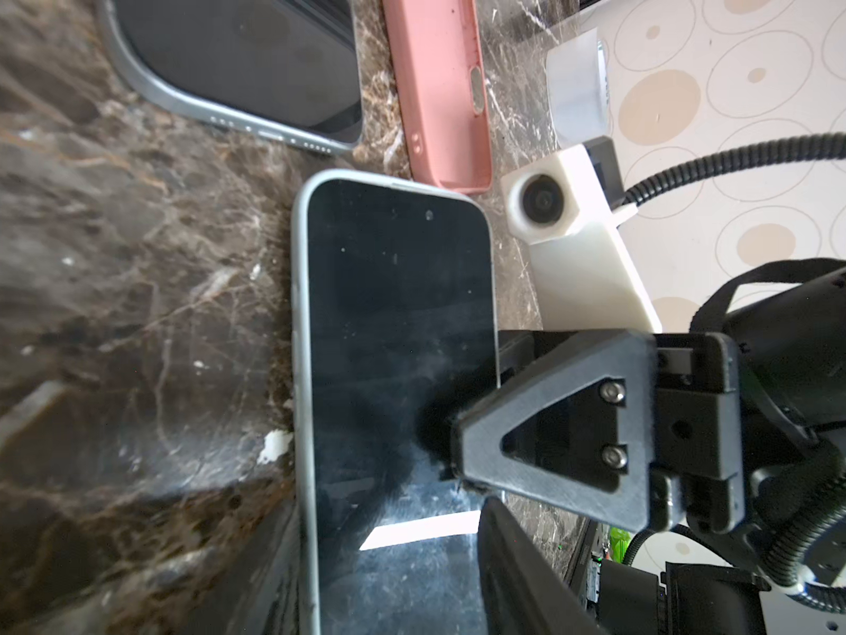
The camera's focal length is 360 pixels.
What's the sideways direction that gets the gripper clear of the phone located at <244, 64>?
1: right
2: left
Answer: 1
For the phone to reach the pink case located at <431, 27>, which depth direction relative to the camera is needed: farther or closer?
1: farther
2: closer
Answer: 1
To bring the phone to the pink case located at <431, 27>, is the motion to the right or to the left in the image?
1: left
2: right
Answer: 2
